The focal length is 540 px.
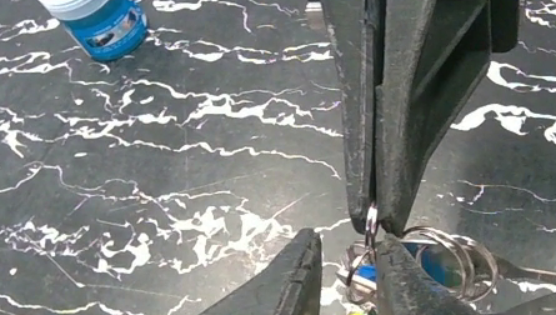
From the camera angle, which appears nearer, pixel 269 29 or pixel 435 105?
pixel 435 105

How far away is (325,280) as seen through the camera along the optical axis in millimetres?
345

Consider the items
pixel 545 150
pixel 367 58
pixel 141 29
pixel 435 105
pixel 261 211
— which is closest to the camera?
pixel 367 58

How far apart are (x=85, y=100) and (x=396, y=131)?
41.5cm

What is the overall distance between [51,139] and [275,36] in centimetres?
20.9

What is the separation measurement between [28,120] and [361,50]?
440mm

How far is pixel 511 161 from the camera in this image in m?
0.346

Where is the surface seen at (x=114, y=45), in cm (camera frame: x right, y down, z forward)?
(-14.1, -9.8, 50.6)

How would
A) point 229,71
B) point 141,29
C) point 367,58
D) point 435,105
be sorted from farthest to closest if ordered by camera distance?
point 141,29, point 229,71, point 435,105, point 367,58

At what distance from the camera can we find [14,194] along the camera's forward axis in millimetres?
468

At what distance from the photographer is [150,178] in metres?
0.434

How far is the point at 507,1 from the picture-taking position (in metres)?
0.169

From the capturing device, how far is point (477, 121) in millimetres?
370

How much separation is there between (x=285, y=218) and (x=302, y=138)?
0.066m

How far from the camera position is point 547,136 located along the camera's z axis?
1.138ft

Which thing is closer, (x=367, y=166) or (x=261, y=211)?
(x=367, y=166)

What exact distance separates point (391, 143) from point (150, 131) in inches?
13.56

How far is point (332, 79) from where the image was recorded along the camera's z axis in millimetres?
430

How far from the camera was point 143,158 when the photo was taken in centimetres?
44.7

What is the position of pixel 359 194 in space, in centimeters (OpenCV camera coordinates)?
(2.3, 1.0, 14.5)

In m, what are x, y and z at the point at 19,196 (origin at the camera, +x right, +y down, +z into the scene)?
(-0.205, 0.032, 0.465)

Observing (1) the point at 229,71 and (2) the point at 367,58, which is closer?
(2) the point at 367,58
